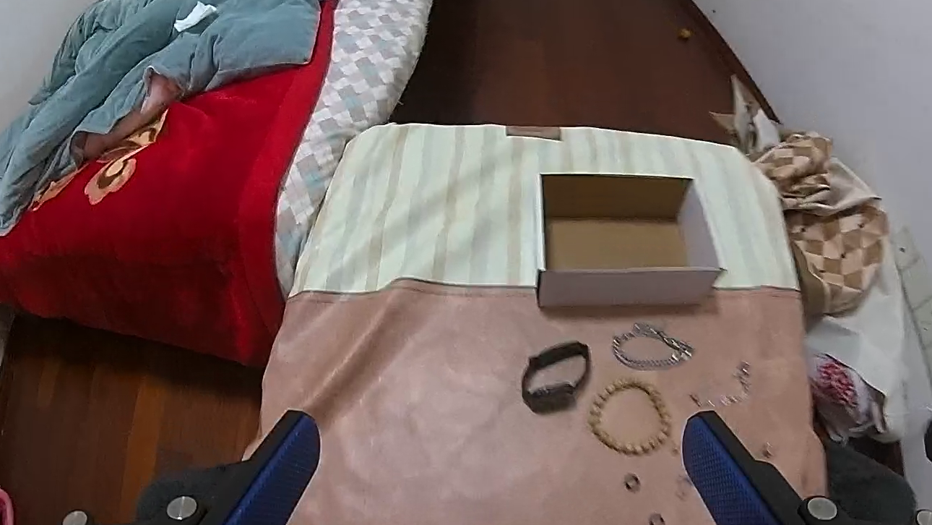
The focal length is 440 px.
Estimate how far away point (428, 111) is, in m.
1.30
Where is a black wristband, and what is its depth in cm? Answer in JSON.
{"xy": [549, 398], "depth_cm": 39.6}
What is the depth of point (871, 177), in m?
0.76
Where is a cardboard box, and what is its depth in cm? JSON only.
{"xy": [617, 238], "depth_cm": 48.5}
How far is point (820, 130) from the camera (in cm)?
94.3
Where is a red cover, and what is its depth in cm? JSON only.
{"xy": [155, 241], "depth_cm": 47.8}
